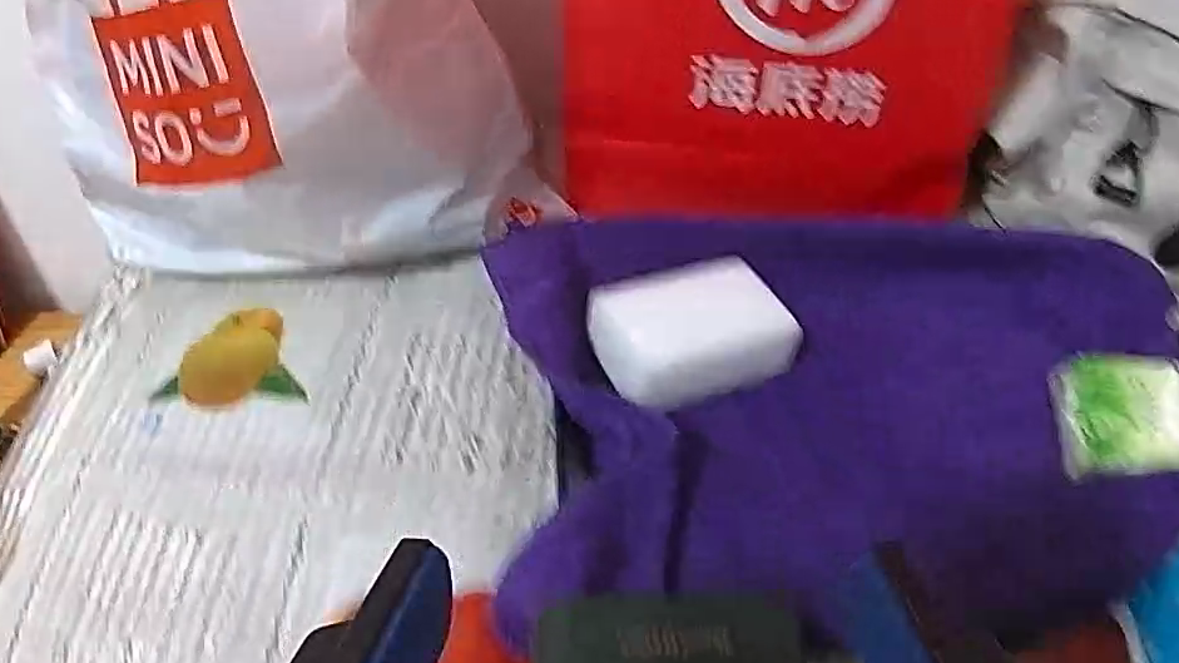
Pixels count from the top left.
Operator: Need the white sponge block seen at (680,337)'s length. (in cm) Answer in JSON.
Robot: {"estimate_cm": 8.7}
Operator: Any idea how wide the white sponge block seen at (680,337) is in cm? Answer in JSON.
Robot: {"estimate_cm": 5.8}
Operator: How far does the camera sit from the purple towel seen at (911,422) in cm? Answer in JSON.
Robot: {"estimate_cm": 34.1}
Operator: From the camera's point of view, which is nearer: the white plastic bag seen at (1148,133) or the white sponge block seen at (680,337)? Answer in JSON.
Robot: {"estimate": "white sponge block"}
